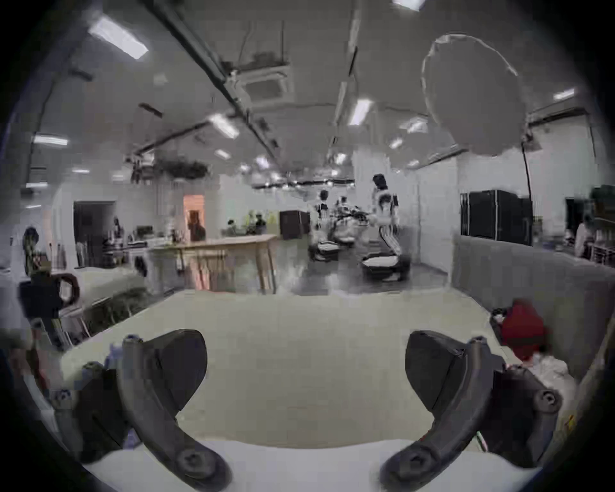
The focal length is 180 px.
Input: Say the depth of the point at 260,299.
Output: 113cm.
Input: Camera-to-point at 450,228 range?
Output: 217cm.
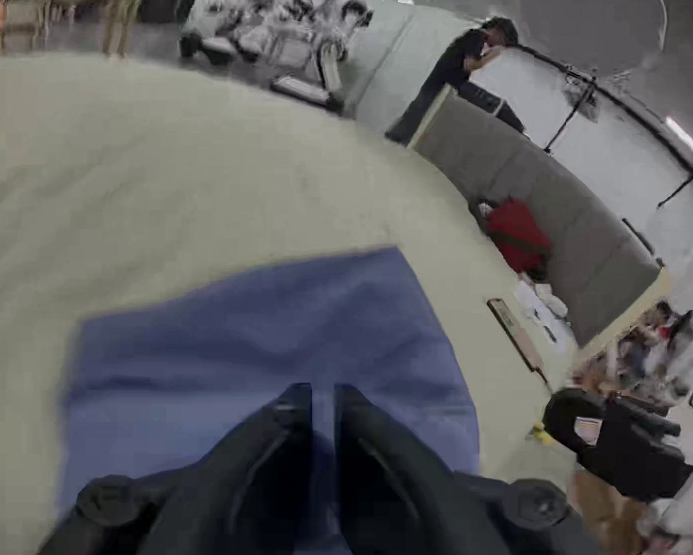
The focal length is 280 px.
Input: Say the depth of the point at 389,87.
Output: 264cm.
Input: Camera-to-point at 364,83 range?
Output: 285cm.
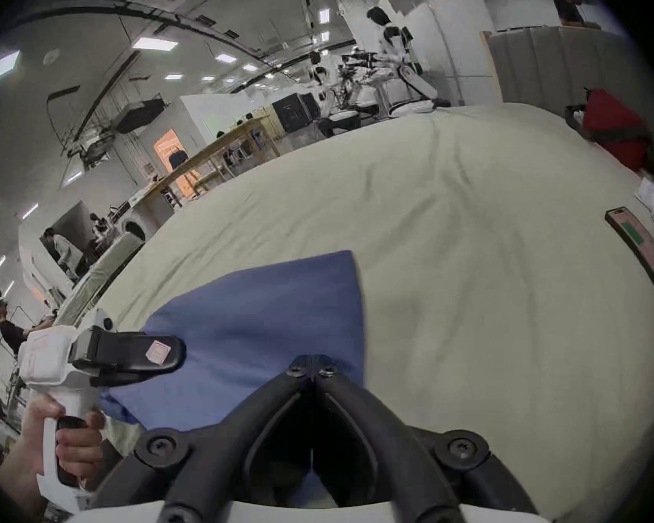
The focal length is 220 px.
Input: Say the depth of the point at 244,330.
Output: 19cm.
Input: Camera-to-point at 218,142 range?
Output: 154cm.
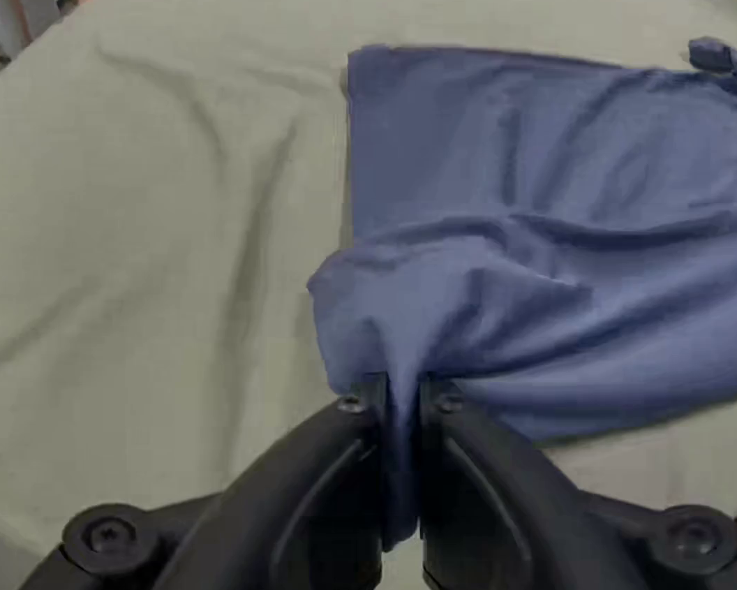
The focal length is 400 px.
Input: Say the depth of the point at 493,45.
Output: 34cm.
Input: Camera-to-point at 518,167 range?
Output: 22cm.
